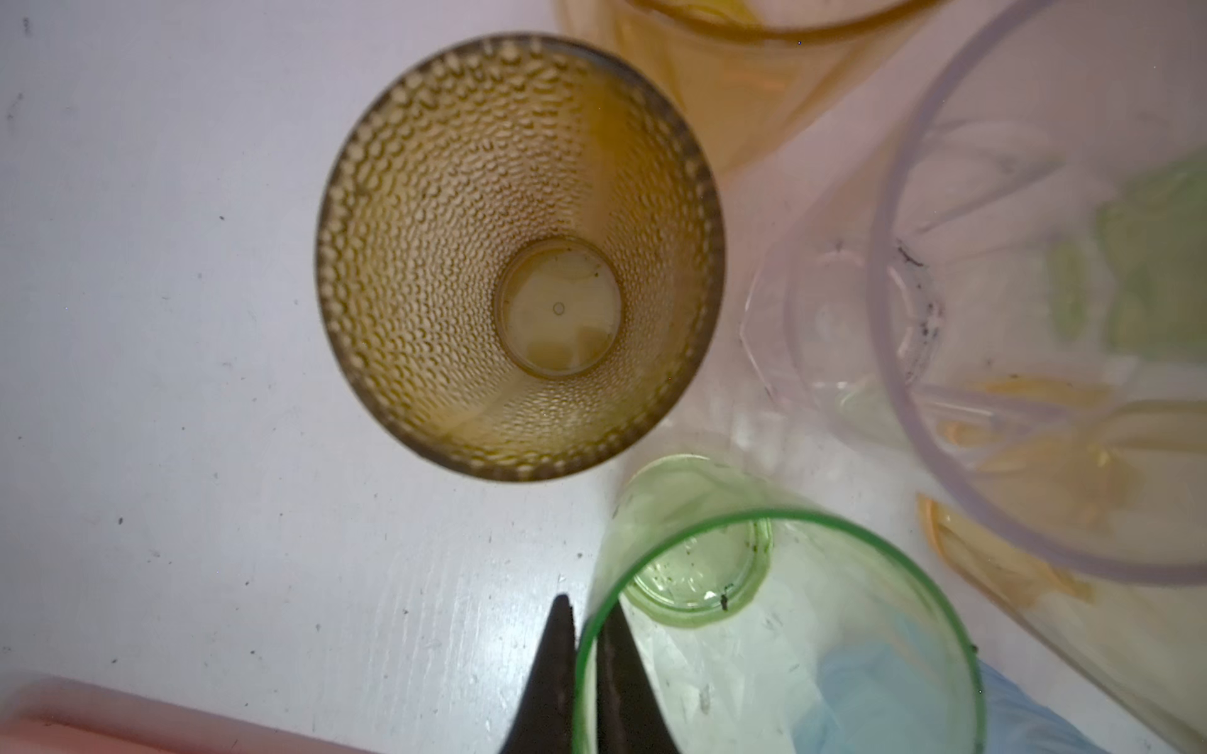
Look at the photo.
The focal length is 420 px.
(1) the amber tumbler at [522, 244] broader than 40 millimeters
Solution: yes
(2) What depth does the camera see the amber tumbler at [522, 244] at?
Solution: approximately 142 millimeters
